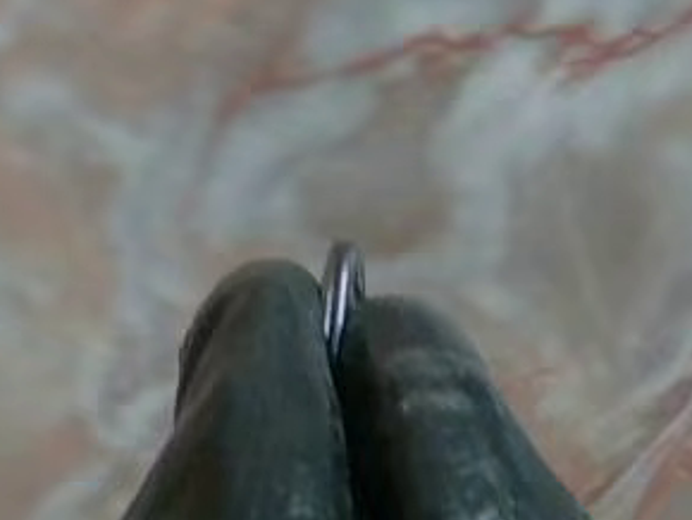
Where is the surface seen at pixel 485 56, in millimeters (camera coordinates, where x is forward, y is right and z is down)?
(306, 43, -63)

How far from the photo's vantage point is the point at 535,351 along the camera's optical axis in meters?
0.409

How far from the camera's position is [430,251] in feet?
1.107

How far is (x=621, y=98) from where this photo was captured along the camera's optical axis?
35.9 cm

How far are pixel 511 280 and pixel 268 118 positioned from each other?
0.475 ft

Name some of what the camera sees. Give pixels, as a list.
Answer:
- ring [340, 280]

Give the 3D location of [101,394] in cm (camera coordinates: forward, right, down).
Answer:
(27.9, -7.3, 4.0)

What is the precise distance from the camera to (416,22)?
283 millimetres

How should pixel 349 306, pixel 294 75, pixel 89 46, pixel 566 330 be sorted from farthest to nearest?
pixel 566 330
pixel 294 75
pixel 89 46
pixel 349 306

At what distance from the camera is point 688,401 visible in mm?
523

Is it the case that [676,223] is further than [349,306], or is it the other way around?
[676,223]

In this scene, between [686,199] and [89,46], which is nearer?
[89,46]

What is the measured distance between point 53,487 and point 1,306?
70mm

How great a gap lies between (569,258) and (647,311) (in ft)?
0.261

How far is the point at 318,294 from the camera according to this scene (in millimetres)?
94

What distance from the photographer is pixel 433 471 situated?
2.56 inches

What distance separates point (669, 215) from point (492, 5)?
0.533 feet

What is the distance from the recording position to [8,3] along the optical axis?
0.682 feet
